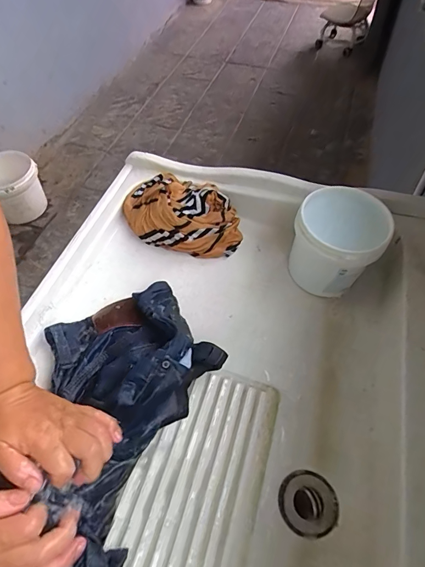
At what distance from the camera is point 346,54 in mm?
2348

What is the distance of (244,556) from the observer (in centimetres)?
38.2

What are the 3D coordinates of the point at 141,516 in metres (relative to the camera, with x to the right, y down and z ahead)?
(-0.077, 0.251, 0.392)

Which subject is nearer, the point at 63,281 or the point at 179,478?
the point at 179,478

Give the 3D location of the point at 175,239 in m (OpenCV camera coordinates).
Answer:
(-0.056, -0.068, 0.562)

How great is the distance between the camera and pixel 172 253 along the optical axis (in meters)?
0.59

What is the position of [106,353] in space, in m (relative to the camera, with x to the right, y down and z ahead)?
(-0.135, 0.089, 0.460)

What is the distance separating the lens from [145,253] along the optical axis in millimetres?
586

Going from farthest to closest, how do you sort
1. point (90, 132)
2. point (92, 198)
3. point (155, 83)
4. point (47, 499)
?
point (155, 83)
point (90, 132)
point (92, 198)
point (47, 499)

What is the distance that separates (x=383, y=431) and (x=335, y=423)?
0.181ft

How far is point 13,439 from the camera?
1.127ft

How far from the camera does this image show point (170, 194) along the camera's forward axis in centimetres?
57.0

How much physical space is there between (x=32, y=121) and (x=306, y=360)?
6.917 ft

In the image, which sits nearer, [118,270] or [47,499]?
[47,499]

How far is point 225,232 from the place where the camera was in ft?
1.91

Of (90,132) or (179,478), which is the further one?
(90,132)

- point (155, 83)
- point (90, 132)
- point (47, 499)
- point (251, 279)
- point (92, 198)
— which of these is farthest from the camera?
point (155, 83)

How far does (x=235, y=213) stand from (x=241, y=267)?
0.308 ft

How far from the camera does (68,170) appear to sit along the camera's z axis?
1866mm

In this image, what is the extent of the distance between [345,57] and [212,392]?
102.38 inches

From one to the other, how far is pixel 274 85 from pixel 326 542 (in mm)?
2495

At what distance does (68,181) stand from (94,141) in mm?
353

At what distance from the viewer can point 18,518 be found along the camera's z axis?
1.039ft
